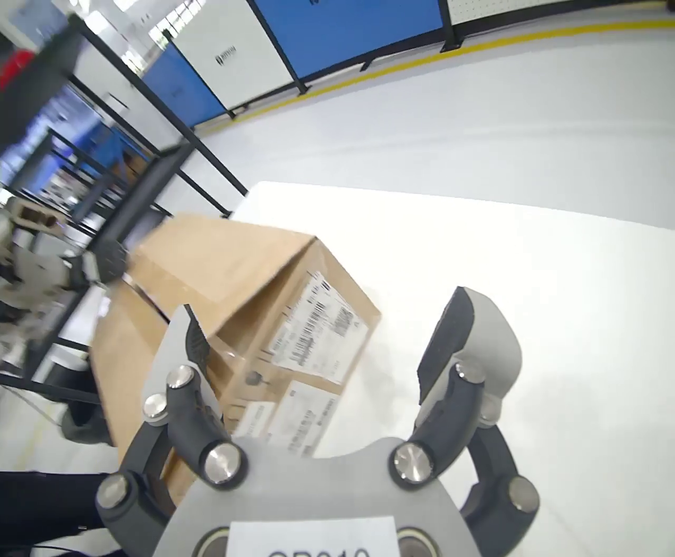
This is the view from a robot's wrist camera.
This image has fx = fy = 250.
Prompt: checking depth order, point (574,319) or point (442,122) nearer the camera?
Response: point (574,319)

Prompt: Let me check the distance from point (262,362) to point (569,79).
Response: 184.2 centimeters

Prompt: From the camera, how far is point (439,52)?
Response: 172.5 centimeters

